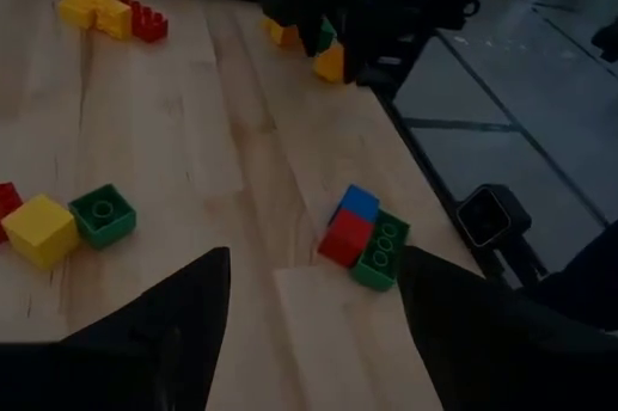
Operator: Pushing the yellow cube at x=38, y=226 away from the red block at x=347, y=237: right or left, camera view? Format: JSON
Robot: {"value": "left"}
Operator: Would sliding the green block at x=103, y=212 a little rightward in the image bring it nearer to the red block at x=347, y=237? Format: JSON
Robot: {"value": "yes"}
Operator: If a tape measure were stretched from the small yellow block at x=329, y=62 to the yellow cube at x=38, y=226, which way would it unroll in the image, right or left? Format: JSON
Robot: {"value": "left"}
Operator: If the arm carries something sideways from the green block at x=103, y=212 to the small yellow block at x=329, y=62, which direction does it move across the picture, left or right? Format: JSON
Robot: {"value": "right"}
Operator: Suppose the lens is sharp at the distance of the yellow cube at x=38, y=226. Is the small yellow block at x=329, y=62 blurry from being behind the focus or in front of the focus? Format: JSON
Robot: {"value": "behind the focus"}
